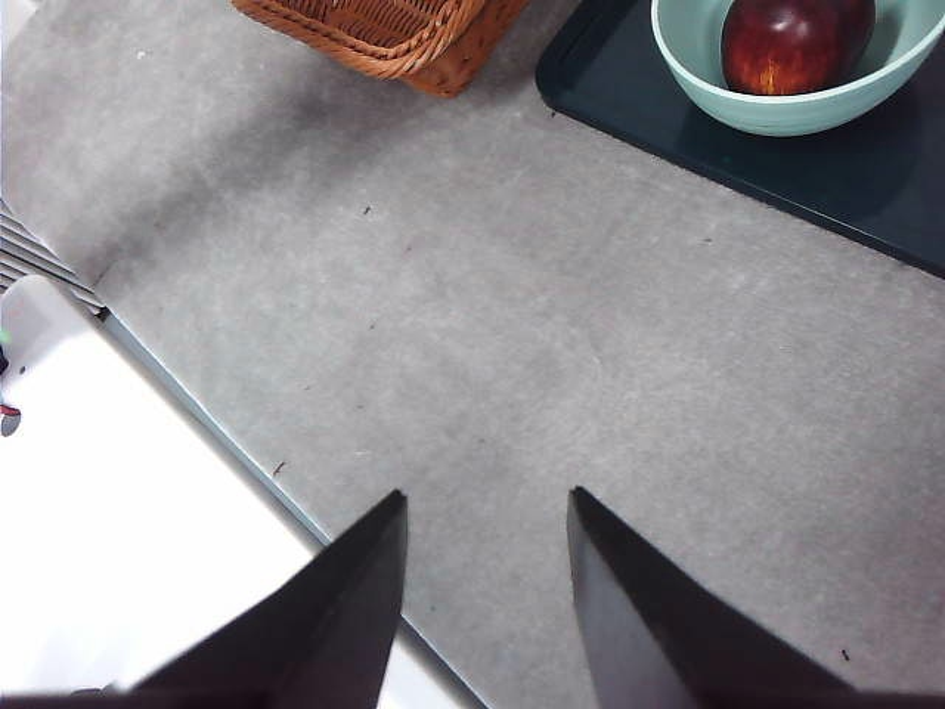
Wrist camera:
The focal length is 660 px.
Looking through the gripper camera, what's the vertical distance between the gripper's aim line and the basket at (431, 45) in centimeters? -> 9.5 centimeters up
How far should the end effector advance along its axis to be level with the basket in centimeters? -> Approx. 26.3 centimeters
Approach-axis distance from fingertips to the teal bowl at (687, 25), please. Report lengths in centimeters. -> Approx. 24.3 centimeters
Should the end effector go left or right so it's aligned with the basket? -> Left
